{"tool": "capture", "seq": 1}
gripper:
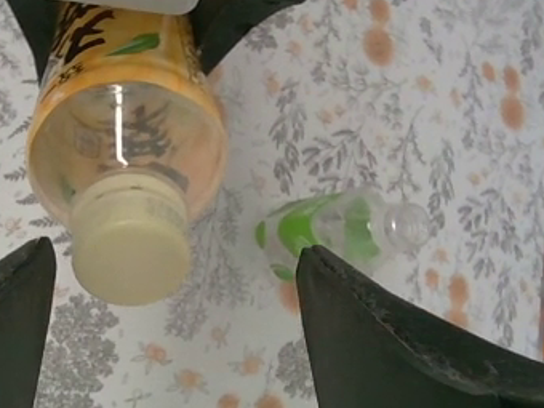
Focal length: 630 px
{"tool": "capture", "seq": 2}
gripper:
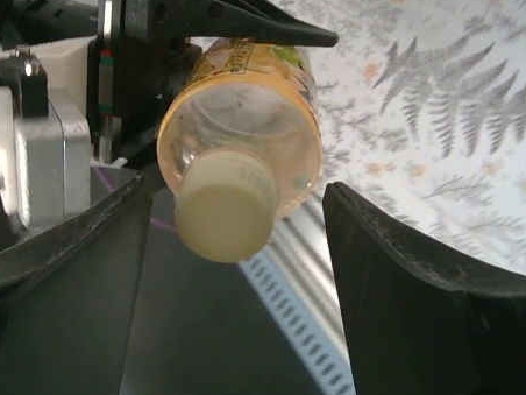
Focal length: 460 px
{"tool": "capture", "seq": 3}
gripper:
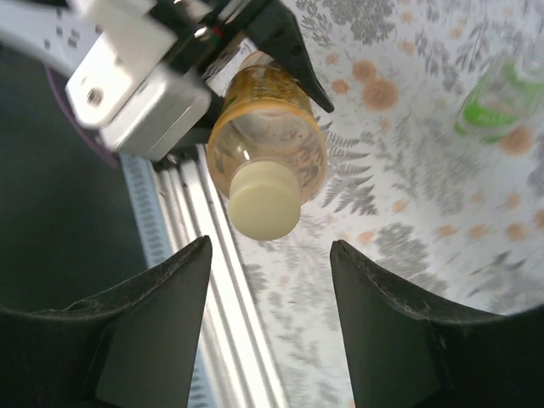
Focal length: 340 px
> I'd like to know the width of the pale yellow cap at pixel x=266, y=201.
30 mm
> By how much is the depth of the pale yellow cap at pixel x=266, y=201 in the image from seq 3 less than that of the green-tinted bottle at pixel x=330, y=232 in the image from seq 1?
295 mm
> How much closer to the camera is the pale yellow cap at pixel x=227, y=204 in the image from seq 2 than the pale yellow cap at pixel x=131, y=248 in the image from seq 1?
22 mm
